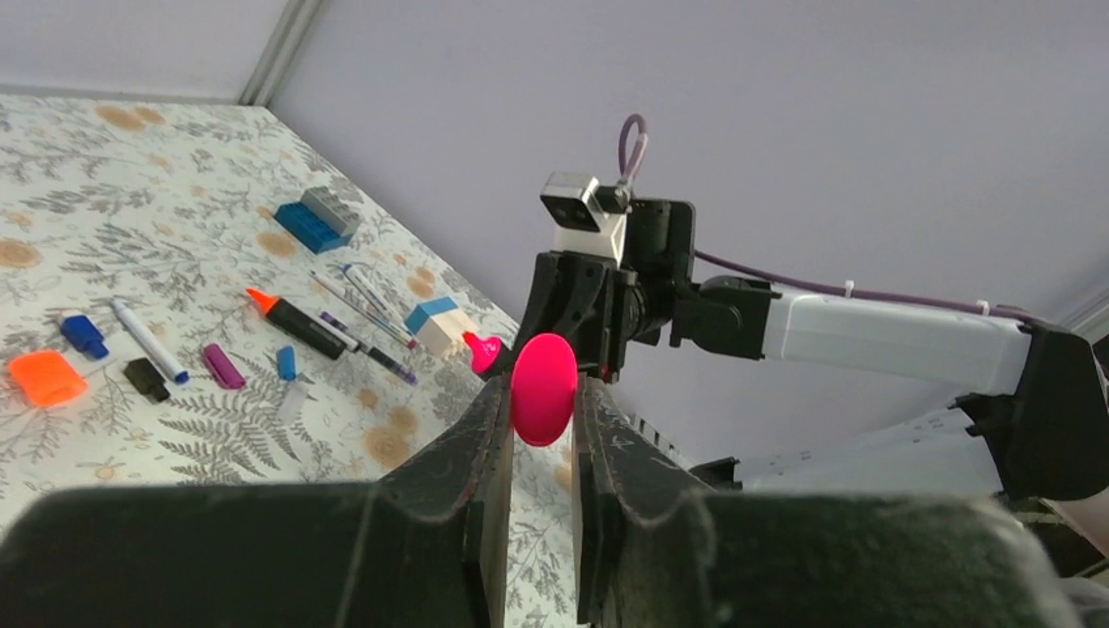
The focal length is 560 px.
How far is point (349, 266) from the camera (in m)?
0.639
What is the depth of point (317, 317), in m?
0.545
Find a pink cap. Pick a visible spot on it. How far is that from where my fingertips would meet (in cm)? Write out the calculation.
Where the fingertips would meet: pixel (548, 391), depth ≈ 14.9 cm
Pink cap: pixel (544, 373), depth ≈ 13.0 cm
Ahead = object depth - fingertip depth = 13.0 - 14.9 = -1.9 cm
Right of the fingertips ≈ -0.1 cm
Down from the fingertips ≈ -0.6 cm
Total distance = sqrt(ahead^2 + right^2 + down^2) = sqrt((-1.9)^2 + (-0.1)^2 + (-0.6)^2) = 2.0 cm
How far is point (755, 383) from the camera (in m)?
0.819
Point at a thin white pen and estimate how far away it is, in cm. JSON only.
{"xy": [148, 340], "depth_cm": 40.2}
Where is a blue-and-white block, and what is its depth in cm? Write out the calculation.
Position in the image: (437, 321)
Edges: (421, 304), (461, 349)
Span in the image = sqrt((461 - 421)^2 + (349 - 304)^2) = 60 px
Actual span ≈ 6.8 cm
Distance = focal length * actual span / span in the image = 560 * 6.8 / 60 = 63.5 cm
